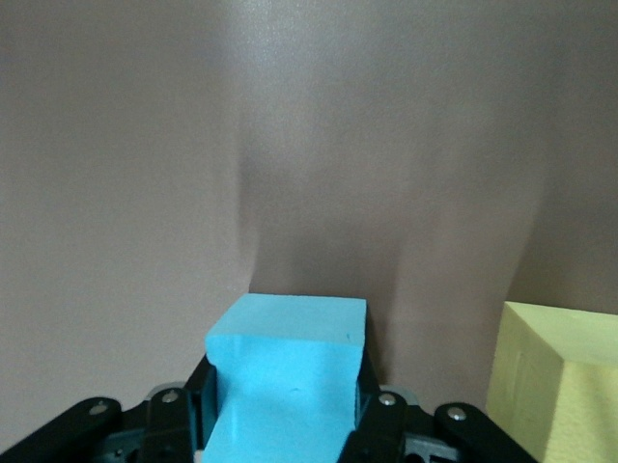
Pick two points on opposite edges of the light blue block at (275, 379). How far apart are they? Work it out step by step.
Actual size: about 5.0 cm
Endpoints: (217, 378), (355, 381)
Apparent size = sqrt((355 - 217)^2 + (381 - 378)^2) = 138 px
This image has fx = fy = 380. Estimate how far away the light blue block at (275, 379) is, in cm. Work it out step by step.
Depth = focal length * actual size / apparent size = 380 * 5.0 / 138 = 13.8 cm
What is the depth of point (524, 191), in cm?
17.3
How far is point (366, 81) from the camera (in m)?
0.171
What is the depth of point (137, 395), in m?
0.208
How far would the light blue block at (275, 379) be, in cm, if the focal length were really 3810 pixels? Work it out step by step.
Depth = focal length * actual size / apparent size = 3810 * 5.0 / 138 = 138.0 cm
